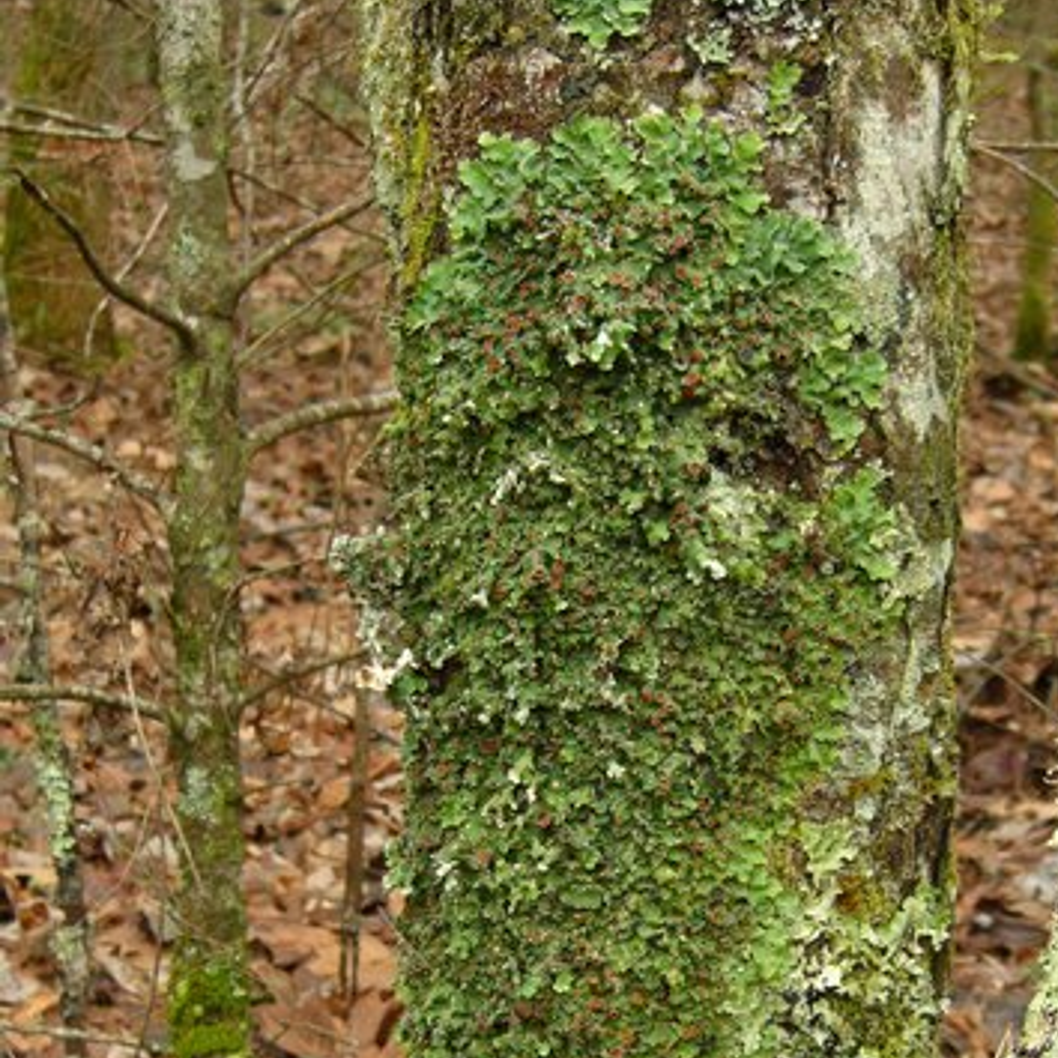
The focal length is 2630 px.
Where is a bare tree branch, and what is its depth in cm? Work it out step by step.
Pixel: (318, 416)
Opposite edges: (246, 440), (396, 396)
Span in pixels = √((396 − 246)² + (440 − 396)²) = 156 px
Actual span ≈ 4.5 cm
Depth = focal length × actual span / span in pixels = 2630 × 4.5 / 156 = 75.9 cm
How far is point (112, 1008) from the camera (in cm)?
113.4
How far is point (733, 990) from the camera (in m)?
0.53
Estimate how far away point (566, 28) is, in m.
0.51
